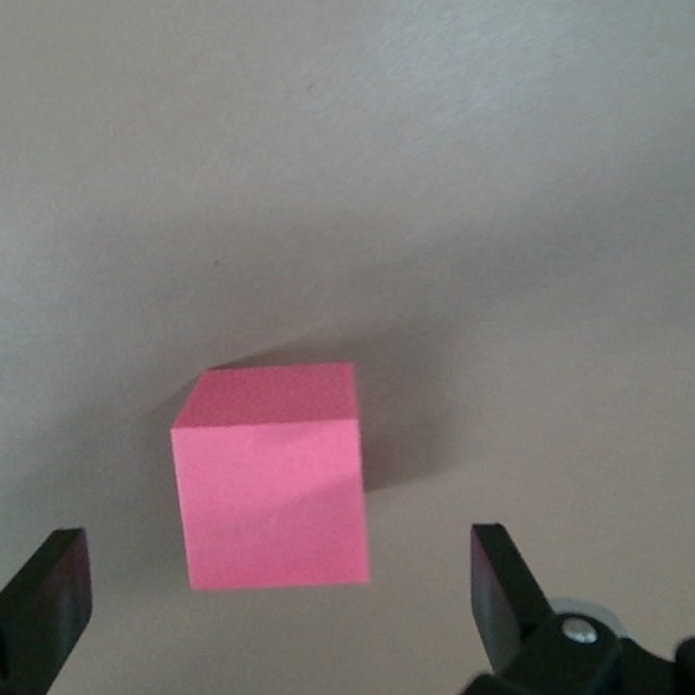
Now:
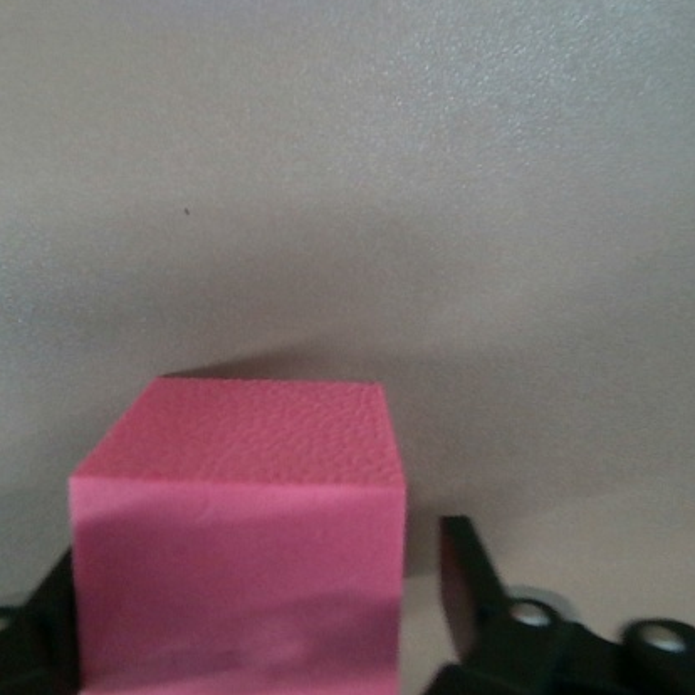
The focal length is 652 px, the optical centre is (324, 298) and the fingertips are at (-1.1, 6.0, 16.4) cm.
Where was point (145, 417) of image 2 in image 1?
[205, 394]
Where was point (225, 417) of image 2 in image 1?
[253, 390]
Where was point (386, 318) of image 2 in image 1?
[350, 317]
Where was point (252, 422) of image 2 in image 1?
[270, 391]
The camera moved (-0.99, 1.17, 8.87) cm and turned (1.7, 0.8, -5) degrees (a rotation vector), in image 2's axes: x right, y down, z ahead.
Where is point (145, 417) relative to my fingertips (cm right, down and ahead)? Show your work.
Match in image 1: (205, 394)
Lens distortion: small
With the camera's turn undone = (205, 394) rotated by (-1.7, -0.8, 5) degrees = (186, 403)
Disparity in x = 186 - 145 = 41 px
Pixels from centre = 186 - 324 = -138 px
Depth = (focal length * move right - pixels from centre * move ahead) / disparity = (652 * (-0.99) - (-138) * 8.87) / 41 = (-645.48 - (-1224.06)) / 41 = 578.58 / 41 = 14.1 cm
Right of the camera = (x - centre x) * depth / focal length = (145 - 324) * 14.1 / 652 = -3.9 cm
Down from the camera = (y - centre y) * depth / focal length = (417 - 298) * 14.1 / 652 = 2.6 cm
From the fingertips = (right, down, depth) - fingertips = (-3.9, 2.6, 14.1) - (-1.1, 6.0, 16.4) = (-2.8, -3.4, -2.3) cm
Between the fingers? no
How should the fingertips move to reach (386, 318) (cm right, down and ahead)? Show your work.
Match in image 1: (350, 317)
Lens distortion: small
With the camera's turn undone = (350, 317) rotated by (-1.7, -0.8, 5) degrees = (338, 338)
Disparity in x = 338 - 386 = -48 px
Pixels from centre = 338 - 324 = 14 px
Depth = (focal length * move right - pixels from centre * move ahead) / disparity = (652 * (-0.99) - 14 * 8.87) / (-48) = (-645.48 - 124.18) / (-48) = -769.66 / (-48) = 16.0 cm
Right of the camera = (x - centre x) * depth / focal length = (386 - 324) * 16.0 / 652 = 1.5 cm
Down from the camera = (y - centre y) * depth / focal length = (318 - 298) * 16.0 / 652 = 0.5 cm
From the fingertips = (right, down, depth) - fingertips = (1.5, 0.5, 16.0) - (-1.1, 6.0, 16.4) = (2.6, -5.5, -0.4) cm
Between the fingers? no
